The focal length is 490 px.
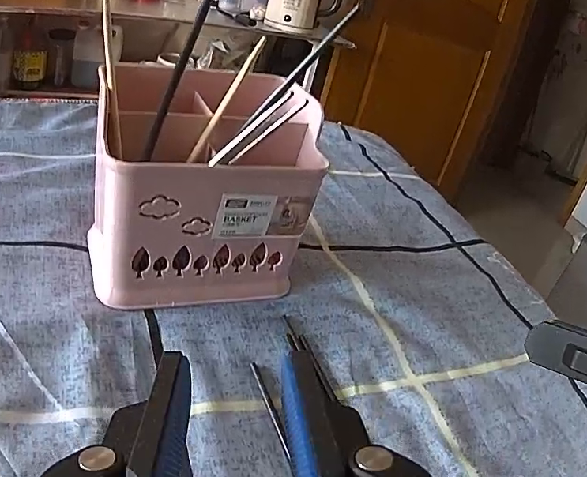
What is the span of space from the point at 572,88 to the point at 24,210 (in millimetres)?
3924

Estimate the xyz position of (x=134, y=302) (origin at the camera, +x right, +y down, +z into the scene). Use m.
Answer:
(-0.107, 0.044, 0.316)

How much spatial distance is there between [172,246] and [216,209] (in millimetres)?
38

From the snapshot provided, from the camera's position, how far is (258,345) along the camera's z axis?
0.32m

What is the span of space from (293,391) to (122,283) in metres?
0.23

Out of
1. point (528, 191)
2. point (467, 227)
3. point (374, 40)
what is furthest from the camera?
point (528, 191)

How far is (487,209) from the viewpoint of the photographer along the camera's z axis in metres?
2.55

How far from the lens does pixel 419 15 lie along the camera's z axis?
150.2 cm

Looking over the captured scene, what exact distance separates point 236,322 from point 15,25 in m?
1.43

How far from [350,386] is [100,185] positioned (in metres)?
0.21

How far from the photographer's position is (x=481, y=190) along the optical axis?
2763 millimetres

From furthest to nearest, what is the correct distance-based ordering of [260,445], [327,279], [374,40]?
1. [374,40]
2. [327,279]
3. [260,445]

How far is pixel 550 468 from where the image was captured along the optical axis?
28.6cm

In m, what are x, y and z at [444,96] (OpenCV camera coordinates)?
(0.589, -0.540, 1.756)

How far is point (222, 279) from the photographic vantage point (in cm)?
34.2

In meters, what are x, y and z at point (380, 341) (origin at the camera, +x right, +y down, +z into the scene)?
(0.065, 0.076, 0.351)

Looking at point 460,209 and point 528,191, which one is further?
point 528,191

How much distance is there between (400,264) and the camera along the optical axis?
1.486 feet

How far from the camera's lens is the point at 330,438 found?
3.37 inches

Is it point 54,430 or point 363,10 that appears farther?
point 363,10

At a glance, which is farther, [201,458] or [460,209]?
[460,209]

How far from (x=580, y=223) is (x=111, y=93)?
3035mm

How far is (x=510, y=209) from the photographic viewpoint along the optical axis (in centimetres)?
267.5
